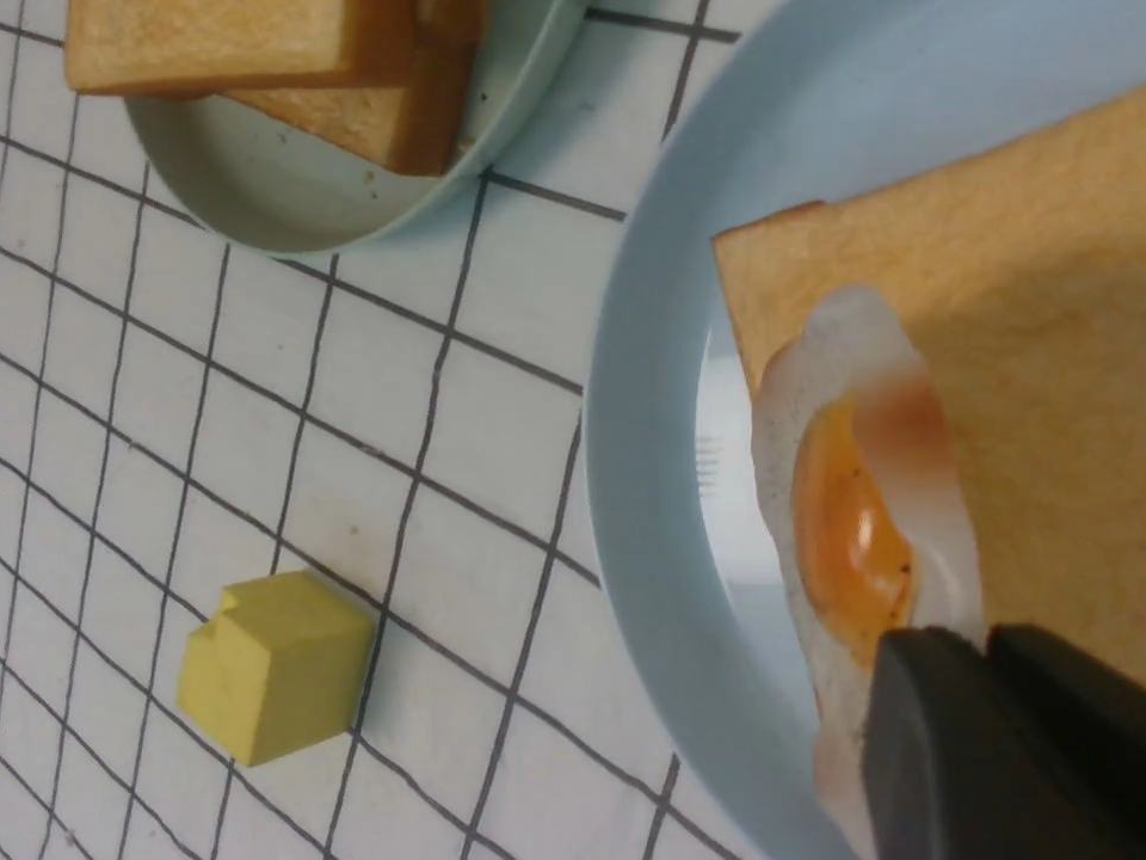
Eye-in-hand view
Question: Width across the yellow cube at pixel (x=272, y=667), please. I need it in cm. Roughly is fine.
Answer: 5

